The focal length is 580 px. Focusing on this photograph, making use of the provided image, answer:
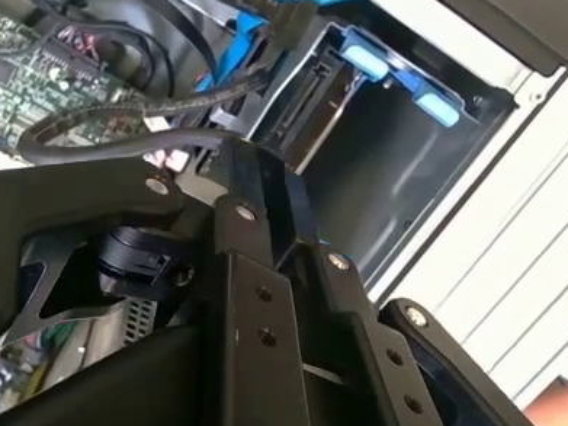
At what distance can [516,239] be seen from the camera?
1.367ft

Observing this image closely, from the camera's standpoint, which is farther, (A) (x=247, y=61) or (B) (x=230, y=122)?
(B) (x=230, y=122)

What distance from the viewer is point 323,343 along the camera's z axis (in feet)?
0.352

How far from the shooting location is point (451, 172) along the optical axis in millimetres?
217

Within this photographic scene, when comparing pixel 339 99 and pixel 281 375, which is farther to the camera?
pixel 339 99

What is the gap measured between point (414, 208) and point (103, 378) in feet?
0.571

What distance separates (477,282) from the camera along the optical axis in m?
0.429

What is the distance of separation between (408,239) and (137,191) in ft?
0.436

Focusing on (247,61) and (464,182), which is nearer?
(464,182)

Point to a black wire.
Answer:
(102, 151)

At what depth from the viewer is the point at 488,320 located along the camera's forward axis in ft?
1.462

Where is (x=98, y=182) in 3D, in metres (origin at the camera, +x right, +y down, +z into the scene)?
(-0.034, -0.006, 0.104)

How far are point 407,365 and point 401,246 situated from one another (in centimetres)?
12.7

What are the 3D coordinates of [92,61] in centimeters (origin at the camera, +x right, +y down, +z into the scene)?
(-10.6, -8.3, 30.8)

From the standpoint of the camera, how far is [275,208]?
0.482 feet

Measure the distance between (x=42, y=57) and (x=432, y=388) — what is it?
281mm

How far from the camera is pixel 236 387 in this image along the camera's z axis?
0.072m

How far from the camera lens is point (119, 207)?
0.103 m
